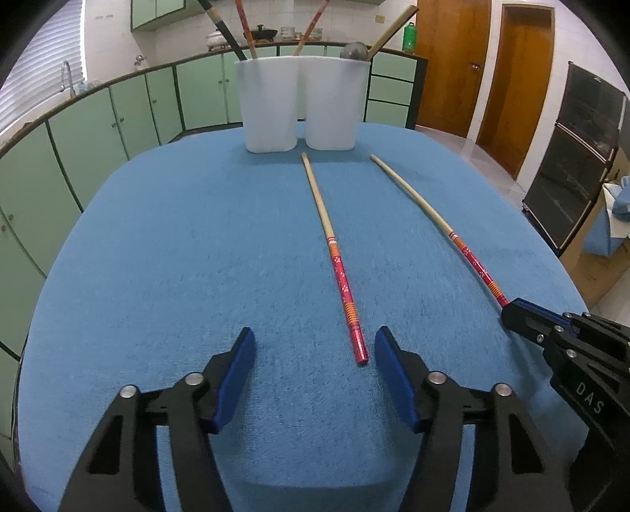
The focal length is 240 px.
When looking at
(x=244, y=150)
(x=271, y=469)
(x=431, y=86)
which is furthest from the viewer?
(x=431, y=86)

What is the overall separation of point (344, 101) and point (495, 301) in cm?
24.8

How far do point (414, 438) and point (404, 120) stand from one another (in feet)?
7.328

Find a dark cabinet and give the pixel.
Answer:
[579,166]

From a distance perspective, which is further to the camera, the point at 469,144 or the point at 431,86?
the point at 469,144

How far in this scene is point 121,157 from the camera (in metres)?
1.041

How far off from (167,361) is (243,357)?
53 mm

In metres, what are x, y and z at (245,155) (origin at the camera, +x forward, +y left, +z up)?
(0.264, 0.085, 0.137)

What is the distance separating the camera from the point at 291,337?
123mm

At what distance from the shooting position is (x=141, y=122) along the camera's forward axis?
3.752ft

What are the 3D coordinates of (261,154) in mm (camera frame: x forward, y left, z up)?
(264, 65, 137)

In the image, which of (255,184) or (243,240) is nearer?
(243,240)

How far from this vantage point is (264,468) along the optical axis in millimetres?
79

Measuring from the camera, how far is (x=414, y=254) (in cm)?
16.6

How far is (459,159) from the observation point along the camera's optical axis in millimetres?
312

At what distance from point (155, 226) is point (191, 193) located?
52mm

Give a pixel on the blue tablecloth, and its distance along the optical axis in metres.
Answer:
[158,256], 0.156 metres

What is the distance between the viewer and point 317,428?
0.307 feet

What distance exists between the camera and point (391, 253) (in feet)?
0.542
